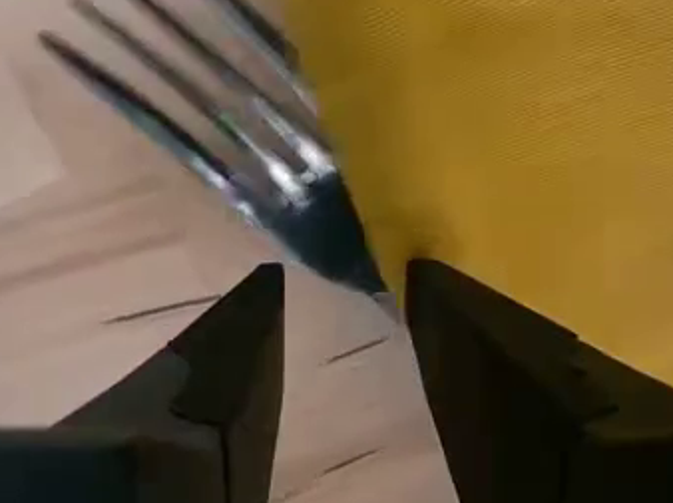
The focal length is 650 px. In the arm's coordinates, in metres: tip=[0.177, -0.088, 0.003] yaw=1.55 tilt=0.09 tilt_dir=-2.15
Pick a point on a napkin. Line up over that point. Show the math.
Napkin: pixel (604, 74)
Going straight down, the gripper lands at: (349, 269)
Gap right in the picture: about 0.039 m
Gap up in the picture: about 0.037 m
Picture right, in the arm's axes = (cos(yaw), sin(yaw)) = (cos(1.55), sin(1.55)) = (0.021, 1.000)
Picture up, in the arm's axes = (-sin(yaw), cos(yaw)) = (-1.000, 0.021)
Move = gap right * picture right + gap up * picture up = 0.039 * (0.021, 1.000) + 0.037 * (-1.000, 0.021) = (-0.036, 0.040) m
Goal = tip + move = (0.177, -0.088) + (-0.036, 0.040) = (0.141, -0.048) m
Length of the move = sqrt((-0.036)^2 + 0.040^2) = 0.054 m
Lined up before the move (within 0.02 m)? 0.054 >= 0.02, so no
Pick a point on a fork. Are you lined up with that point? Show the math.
Fork: pixel (225, 132)
Going straight down, the gripper lands at: (349, 269)
Gap right in the picture: about -0.022 m
Gap up in the picture: about 0.026 m
Picture right, in the arm's axes = (cos(yaw), sin(yaw)) = (cos(1.55), sin(1.55)) = (0.021, 1.000)
Picture up, in the arm's axes = (-sin(yaw), cos(yaw)) = (-1.000, 0.021)
Move = gap right * picture right + gap up * picture up = -0.022 * (0.021, 1.000) + 0.026 * (-1.000, 0.021) = (-0.026, -0.021) m
Goal = tip + move = (0.177, -0.088) + (-0.026, -0.021) = (0.151, -0.109) m
Length of the move = sqrt((-0.026)^2 + (-0.021)^2) = 0.033 m
Lined up (within 0.02 m)? 0.033 >= 0.02, so no
